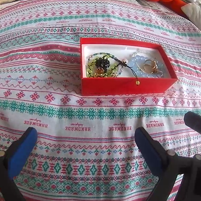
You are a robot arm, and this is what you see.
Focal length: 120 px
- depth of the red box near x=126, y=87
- 7.6 in
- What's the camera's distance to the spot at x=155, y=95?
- 8.9 in
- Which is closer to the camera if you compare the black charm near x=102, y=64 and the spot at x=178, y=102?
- The black charm near x=102, y=64
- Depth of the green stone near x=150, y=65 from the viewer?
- 8.1 in
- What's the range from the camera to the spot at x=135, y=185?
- 5.7 in
